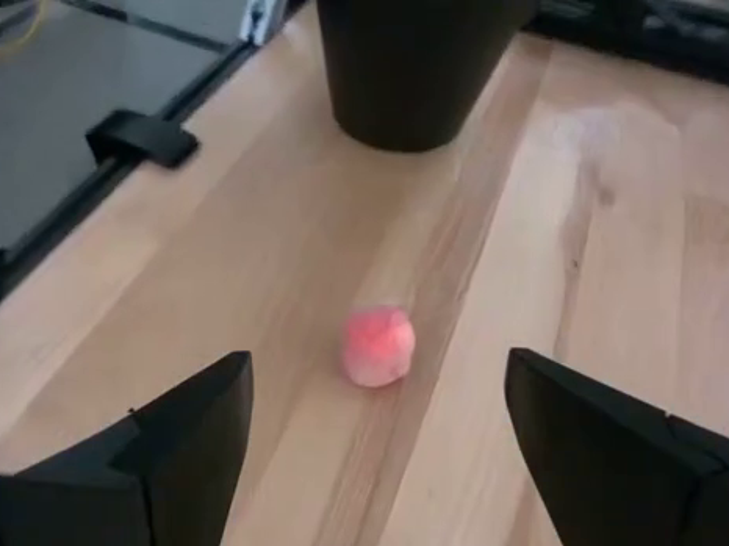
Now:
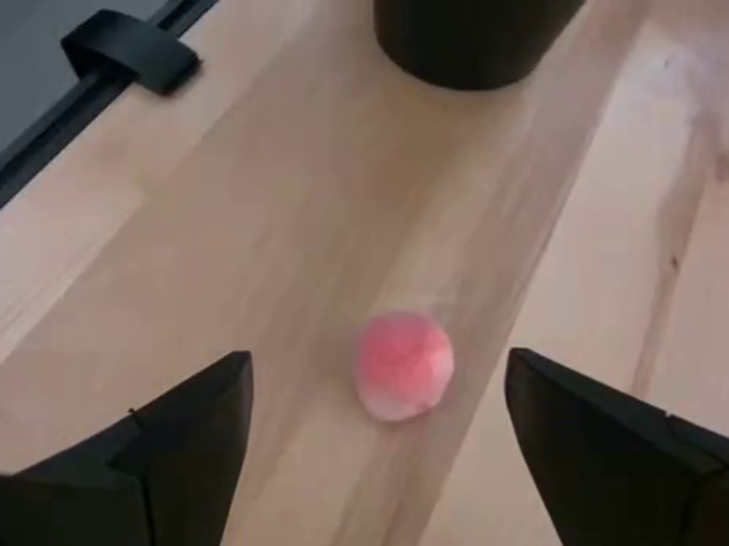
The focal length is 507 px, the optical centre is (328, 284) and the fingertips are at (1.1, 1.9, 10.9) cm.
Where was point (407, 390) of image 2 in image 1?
[383, 358]
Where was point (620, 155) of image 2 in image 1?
[527, 192]
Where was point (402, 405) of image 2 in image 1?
[381, 373]
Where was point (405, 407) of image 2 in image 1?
[383, 374]
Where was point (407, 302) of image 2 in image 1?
[377, 305]
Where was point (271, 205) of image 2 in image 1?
[263, 243]
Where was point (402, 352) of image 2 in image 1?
[377, 329]
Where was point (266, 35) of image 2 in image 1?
[249, 121]
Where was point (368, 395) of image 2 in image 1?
[354, 367]
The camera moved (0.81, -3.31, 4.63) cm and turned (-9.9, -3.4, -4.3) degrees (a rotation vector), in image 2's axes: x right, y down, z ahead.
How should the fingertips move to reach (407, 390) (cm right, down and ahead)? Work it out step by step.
Same point in image 1: (383, 358)
Lens distortion: small
Corrected for the turn = (383, 358) rotated by (9.9, 3.4, 4.3) degrees = (411, 275)
Disparity in y = 275 - 390 = -115 px
Pixels from centre = 275 - 284 = -9 px
Depth = (focal length * move down - pixels from centre * move ahead) / disparity = (507 * (-3.31) - (-9) * 4.63) / (-115) = (-1678.17 - (-41.67)) / (-115) = -1636.5 / (-115) = 14.2 cm
Right of the camera = (x - centre x) * depth / focal length = (407 - 328) * 14.2 / 507 = 2.2 cm
Down from the camera = (y - centre y) * depth / focal length = (390 - 284) * 14.2 / 507 = 3.0 cm
From the fingertips = (right, down, depth) - fingertips = (2.2, 3.0, 14.2) - (1.1, 1.9, 10.9) = (1.1, 1.1, 3.3) cm
Between the fingers? no
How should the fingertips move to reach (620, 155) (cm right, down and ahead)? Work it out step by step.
Same point in image 1: (527, 192)
Lens distortion: small
Corrected for the turn = (527, 192) rotated by (9.9, 3.4, 4.3) degrees = (583, 112)
Disparity in y = 112 - 155 = -43 px
Pixels from centre = 112 - 284 = -172 px
Depth = (focal length * move down - pixels from centre * move ahead) / disparity = (507 * (-3.31) - (-172) * 4.63) / (-43) = (-1678.17 - (-796.36)) / (-43) = -881.81 / (-43) = 20.5 cm
Right of the camera = (x - centre x) * depth / focal length = (620 - 328) * 20.5 / 507 = 11.8 cm
Down from the camera = (y - centre y) * depth / focal length = (155 - 284) * 20.5 / 507 = -5.2 cm
From the fingertips = (right, down, depth) - fingertips = (11.8, -5.2, 20.5) - (1.1, 1.9, 10.9) = (10.7, -7.1, 9.6) cm
Between the fingers? no
